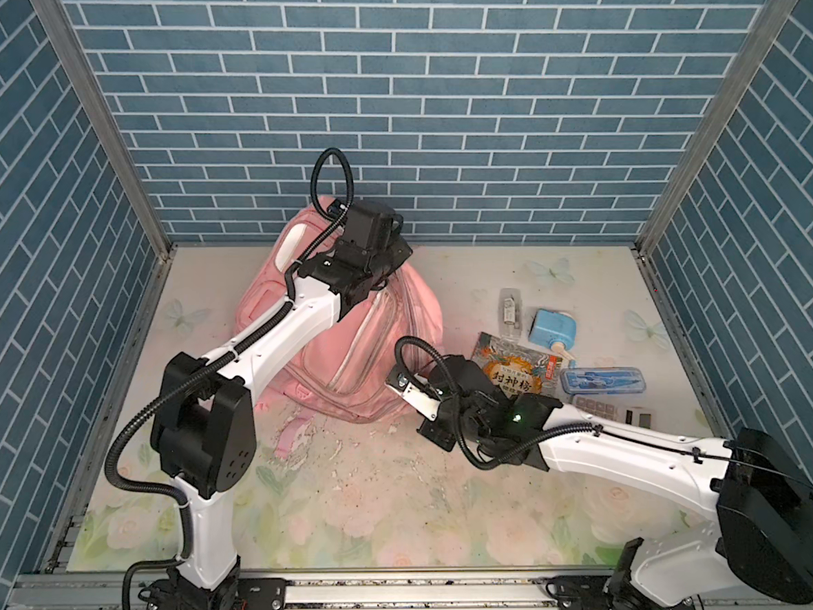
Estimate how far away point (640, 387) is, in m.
0.98
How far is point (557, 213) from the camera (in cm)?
121.4
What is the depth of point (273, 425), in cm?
93.7
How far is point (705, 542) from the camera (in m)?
0.52
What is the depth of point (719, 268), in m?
1.01
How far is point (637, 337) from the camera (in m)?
1.08
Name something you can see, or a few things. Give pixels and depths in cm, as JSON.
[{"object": "clear plastic eraser case", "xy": [511, 299], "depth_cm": 111.6}, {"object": "blue pencil sharpener", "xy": [548, 327], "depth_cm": 102.5}]
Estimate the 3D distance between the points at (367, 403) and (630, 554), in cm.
45.0
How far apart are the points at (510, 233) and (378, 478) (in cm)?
68.3
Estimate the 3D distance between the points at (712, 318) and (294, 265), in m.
0.87
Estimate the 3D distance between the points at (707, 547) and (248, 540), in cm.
64.0
